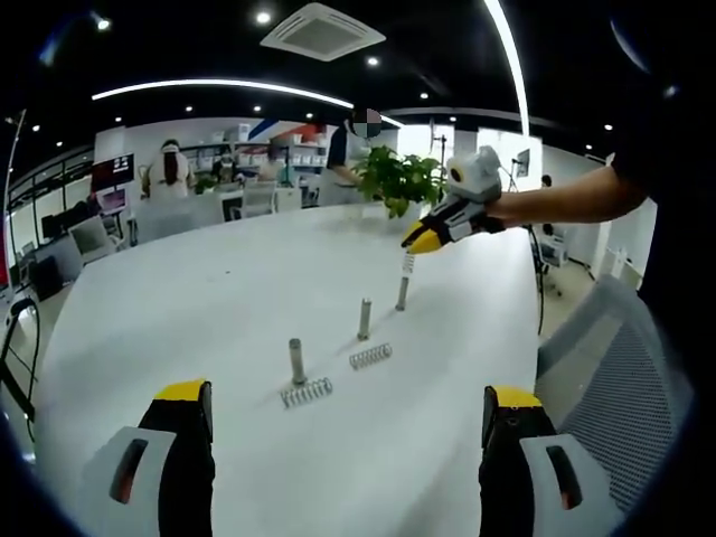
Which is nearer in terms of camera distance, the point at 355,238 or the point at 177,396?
the point at 177,396

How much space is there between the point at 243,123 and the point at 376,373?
211.35 inches

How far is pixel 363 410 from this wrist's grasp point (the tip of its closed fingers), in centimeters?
11.5

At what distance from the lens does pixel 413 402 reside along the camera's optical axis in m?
0.215

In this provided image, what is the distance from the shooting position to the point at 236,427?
167 millimetres

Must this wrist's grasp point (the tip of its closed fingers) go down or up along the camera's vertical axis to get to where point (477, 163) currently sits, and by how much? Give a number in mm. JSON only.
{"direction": "up", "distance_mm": 213}

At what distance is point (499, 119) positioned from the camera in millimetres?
3608

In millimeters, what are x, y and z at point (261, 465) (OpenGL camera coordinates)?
(-78, -155, -138)

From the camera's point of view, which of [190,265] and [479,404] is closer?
[479,404]

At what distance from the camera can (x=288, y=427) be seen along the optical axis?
7.05 inches

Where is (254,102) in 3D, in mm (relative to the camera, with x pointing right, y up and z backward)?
(-2124, 3685, -3637)

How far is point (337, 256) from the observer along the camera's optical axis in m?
0.594

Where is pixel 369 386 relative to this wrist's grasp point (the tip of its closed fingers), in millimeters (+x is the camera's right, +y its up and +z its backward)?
(12, -58, -119)

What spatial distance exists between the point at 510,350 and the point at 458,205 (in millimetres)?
234

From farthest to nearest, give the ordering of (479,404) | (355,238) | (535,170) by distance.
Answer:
(535,170), (355,238), (479,404)

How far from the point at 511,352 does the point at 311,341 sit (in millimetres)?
286

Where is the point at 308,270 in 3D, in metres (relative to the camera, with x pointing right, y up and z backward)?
(-0.103, 0.016, -0.509)

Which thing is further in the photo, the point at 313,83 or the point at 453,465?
the point at 313,83

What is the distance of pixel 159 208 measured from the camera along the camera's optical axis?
776 mm

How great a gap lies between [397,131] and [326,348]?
611.8 centimetres

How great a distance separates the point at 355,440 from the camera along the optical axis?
17.4 cm

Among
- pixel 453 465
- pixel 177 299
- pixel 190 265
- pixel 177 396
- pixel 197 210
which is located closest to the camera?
pixel 177 396

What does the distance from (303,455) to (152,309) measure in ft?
1.230

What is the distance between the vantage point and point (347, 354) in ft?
0.922

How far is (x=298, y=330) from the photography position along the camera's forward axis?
0.316 m

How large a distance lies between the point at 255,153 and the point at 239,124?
77.7cm

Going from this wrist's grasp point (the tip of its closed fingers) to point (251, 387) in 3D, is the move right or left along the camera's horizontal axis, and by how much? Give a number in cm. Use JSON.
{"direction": "left", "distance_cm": 11.5}
